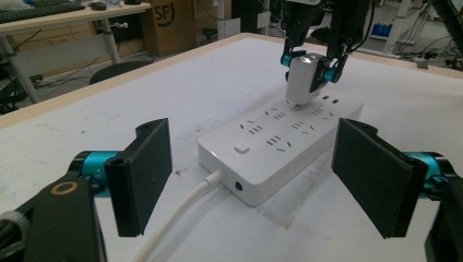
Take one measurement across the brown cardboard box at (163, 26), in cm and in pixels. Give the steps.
Real span ≈ 57.9 cm
Edges: (144, 28), (195, 25)
Span in pixels = √((195 − 144)² + (28 − 25)²) = 51 px
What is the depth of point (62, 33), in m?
1.980
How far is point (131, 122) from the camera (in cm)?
32.3
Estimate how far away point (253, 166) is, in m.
0.213
